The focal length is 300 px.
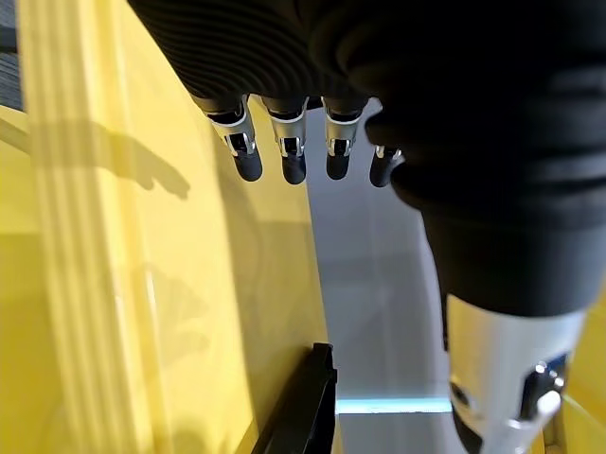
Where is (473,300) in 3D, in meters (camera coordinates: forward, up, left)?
(0.058, -0.011, -0.032)

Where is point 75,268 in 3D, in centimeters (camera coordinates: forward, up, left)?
(15.2, -1.2, 11.9)

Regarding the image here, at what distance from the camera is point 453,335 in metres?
0.066

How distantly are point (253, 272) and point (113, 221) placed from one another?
0.573 ft

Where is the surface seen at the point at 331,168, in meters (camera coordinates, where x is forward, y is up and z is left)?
(0.188, 0.048, -0.014)

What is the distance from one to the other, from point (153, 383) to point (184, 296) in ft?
0.176

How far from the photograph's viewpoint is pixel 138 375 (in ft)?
0.513

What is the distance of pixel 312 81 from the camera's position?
89 millimetres

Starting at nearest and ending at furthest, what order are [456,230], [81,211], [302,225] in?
[456,230] < [81,211] < [302,225]

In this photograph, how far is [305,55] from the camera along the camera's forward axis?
7.9cm

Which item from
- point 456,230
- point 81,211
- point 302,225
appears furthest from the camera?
point 302,225

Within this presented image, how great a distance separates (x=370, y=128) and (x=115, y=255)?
146 mm

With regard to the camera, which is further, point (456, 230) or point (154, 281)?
point (154, 281)

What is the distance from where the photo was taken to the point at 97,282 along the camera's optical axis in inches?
5.94

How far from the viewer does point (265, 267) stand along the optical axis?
1.156ft

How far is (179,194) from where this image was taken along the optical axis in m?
0.203

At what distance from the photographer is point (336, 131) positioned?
15.7cm

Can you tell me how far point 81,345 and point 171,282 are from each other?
5.3 centimetres

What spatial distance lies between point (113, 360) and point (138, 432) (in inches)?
1.58

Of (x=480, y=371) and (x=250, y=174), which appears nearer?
(x=480, y=371)

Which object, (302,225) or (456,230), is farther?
(302,225)

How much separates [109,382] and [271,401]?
205 mm

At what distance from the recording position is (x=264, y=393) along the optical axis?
12.10 inches
